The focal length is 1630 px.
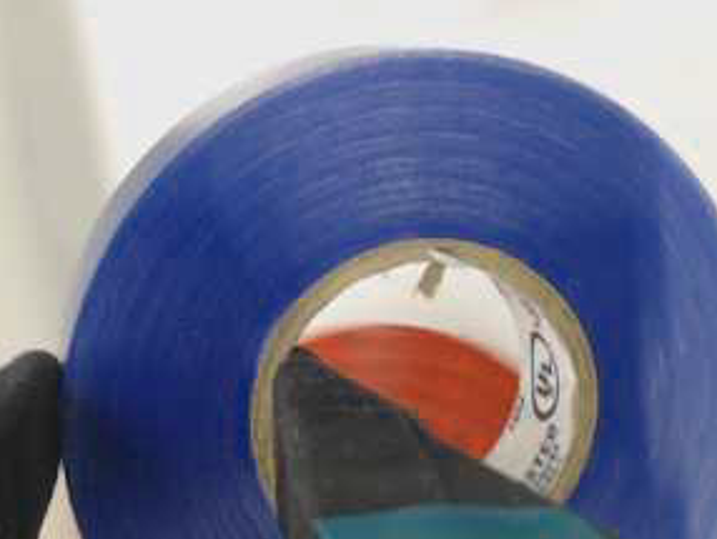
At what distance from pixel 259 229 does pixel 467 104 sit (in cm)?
2.3

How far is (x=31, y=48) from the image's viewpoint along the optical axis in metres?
0.258

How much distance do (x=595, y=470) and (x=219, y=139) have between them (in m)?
0.046

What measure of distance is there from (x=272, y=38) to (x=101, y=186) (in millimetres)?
36

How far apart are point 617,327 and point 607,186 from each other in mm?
13

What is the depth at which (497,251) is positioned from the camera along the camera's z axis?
0.509ft

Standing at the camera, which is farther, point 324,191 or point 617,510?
point 324,191

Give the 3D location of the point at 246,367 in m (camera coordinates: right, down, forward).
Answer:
(-0.010, 0.009, 0.153)

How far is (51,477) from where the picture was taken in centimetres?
14.8

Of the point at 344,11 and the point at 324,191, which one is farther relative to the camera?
the point at 344,11

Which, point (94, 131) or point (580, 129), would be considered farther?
point (94, 131)

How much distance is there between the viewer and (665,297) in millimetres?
155

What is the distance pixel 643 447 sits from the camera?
4.88 inches

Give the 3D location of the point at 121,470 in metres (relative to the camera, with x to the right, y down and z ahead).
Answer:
(-0.022, 0.019, 0.151)

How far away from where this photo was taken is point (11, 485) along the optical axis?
13.2 cm

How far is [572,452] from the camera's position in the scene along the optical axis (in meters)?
0.142

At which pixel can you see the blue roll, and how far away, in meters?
(414,367), 0.233 meters

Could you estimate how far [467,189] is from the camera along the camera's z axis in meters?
0.154
